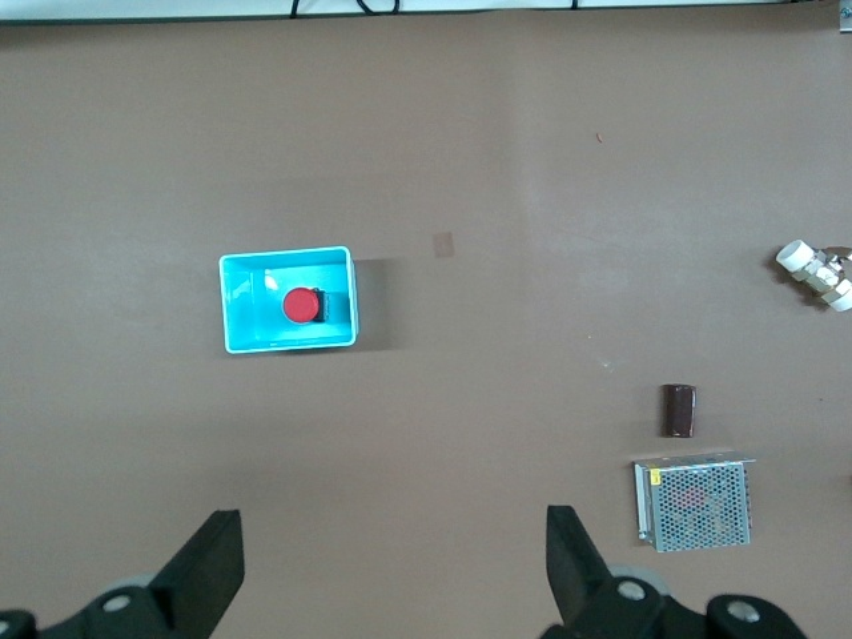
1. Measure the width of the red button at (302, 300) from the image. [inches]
1.4 inches wide.
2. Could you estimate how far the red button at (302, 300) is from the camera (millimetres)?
551 millimetres or so.
